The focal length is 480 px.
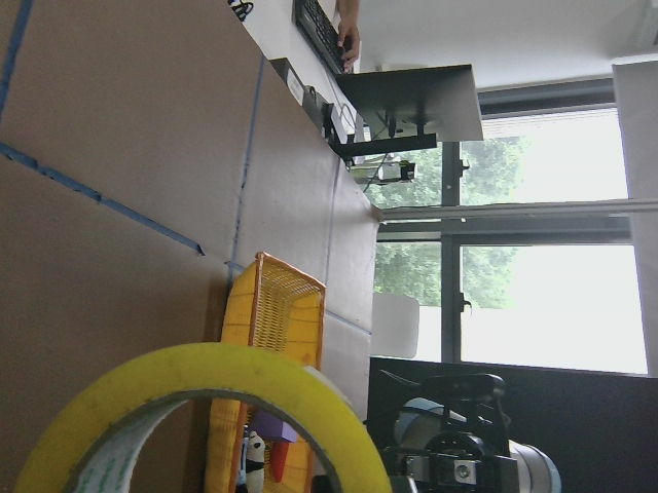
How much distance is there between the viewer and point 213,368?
141 mm

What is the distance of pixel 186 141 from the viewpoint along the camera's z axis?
0.667 metres

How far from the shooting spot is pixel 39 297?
0.458 metres

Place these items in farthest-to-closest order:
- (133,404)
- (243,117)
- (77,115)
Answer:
(243,117) → (77,115) → (133,404)

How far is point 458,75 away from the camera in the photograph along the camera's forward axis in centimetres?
112.8

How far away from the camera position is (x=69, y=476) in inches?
5.31

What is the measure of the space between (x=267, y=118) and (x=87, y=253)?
478mm

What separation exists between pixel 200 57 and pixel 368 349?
102.0cm

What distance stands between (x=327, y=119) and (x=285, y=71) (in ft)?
1.244

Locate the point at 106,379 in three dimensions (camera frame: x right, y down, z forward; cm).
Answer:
(-6.8, 4.0, 14.6)

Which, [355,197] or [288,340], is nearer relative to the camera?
[288,340]

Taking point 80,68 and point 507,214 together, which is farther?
point 507,214

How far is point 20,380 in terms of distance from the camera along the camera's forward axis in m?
0.438

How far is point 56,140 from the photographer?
47.5 cm

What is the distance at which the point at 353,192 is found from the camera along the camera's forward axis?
4.494ft

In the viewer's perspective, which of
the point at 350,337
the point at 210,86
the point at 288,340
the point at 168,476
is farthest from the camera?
the point at 350,337

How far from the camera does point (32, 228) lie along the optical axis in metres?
0.452

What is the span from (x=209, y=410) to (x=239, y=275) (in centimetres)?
20.3

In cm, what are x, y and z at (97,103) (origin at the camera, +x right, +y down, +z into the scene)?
(-25.5, -16.0, 52.3)

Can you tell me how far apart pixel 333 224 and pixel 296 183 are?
0.228 meters

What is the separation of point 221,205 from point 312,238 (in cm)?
36.4

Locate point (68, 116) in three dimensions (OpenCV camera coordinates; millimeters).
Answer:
(-268, -136, 490)

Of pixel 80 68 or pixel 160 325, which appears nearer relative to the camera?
pixel 80 68
